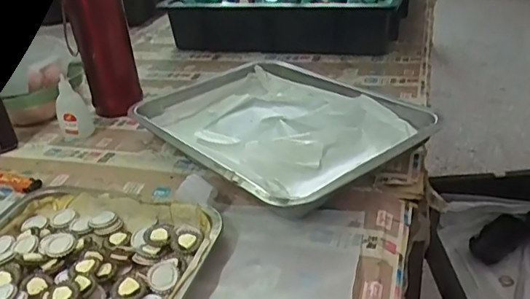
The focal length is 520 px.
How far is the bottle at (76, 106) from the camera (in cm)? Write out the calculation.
Edges: (60, 75), (89, 136)
True size: about 9.2 cm
Size in pixels = sqrt((89 - 60)^2 + (136 - 75)^2) = 68 px
Depth = focal length * true size / size in pixels = 520 * 9.2 / 68 = 70.4 cm
